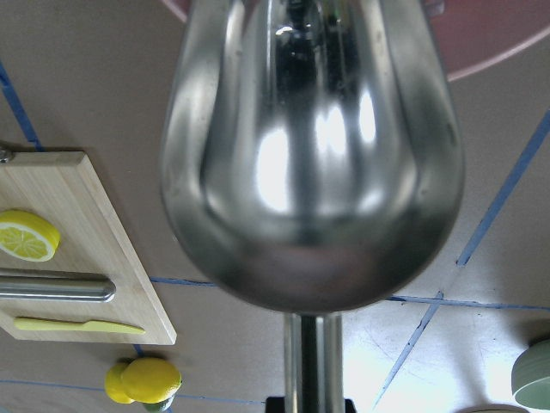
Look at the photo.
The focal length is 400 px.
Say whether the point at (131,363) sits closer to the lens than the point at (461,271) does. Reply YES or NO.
NO
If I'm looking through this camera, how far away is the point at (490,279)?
About 42.2cm
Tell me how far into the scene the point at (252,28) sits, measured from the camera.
About 10.0cm
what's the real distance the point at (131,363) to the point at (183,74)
About 62.0cm
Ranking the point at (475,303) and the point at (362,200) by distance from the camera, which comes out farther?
The point at (475,303)
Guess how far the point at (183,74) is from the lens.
About 11.3cm
